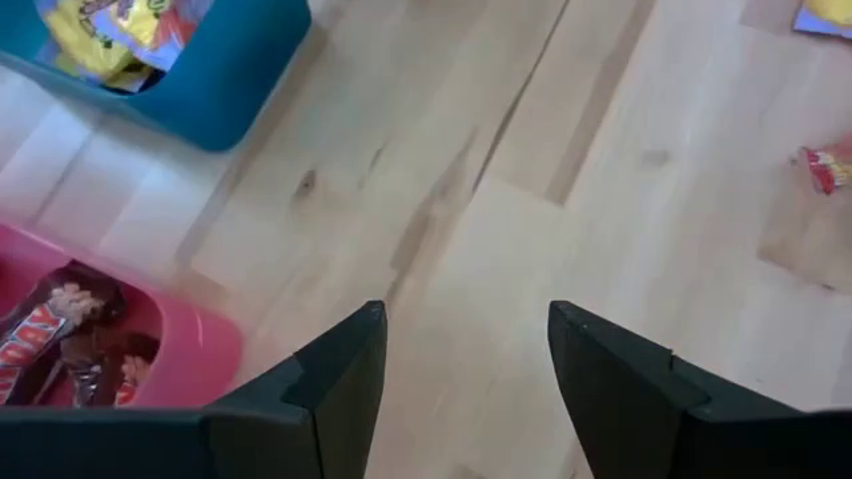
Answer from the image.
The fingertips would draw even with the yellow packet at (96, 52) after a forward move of 17.7cm.
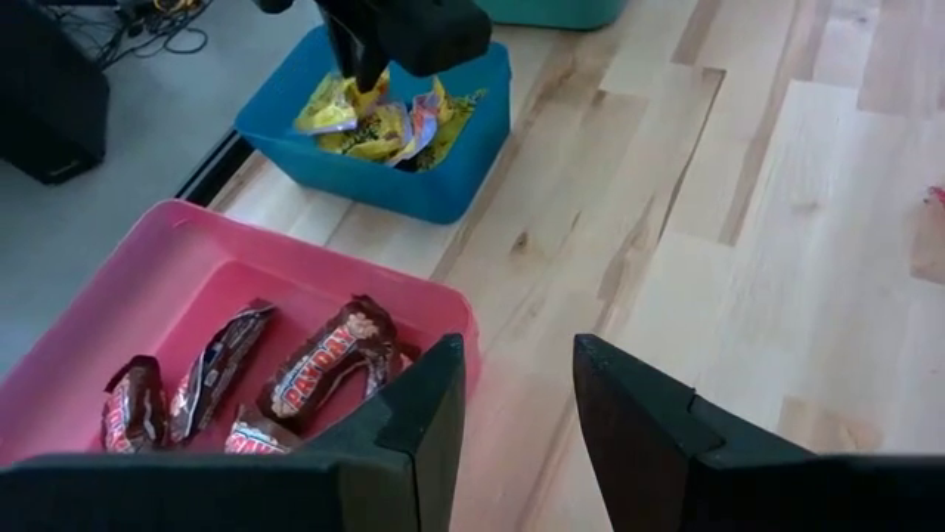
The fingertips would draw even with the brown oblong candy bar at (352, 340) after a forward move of 15.9cm.
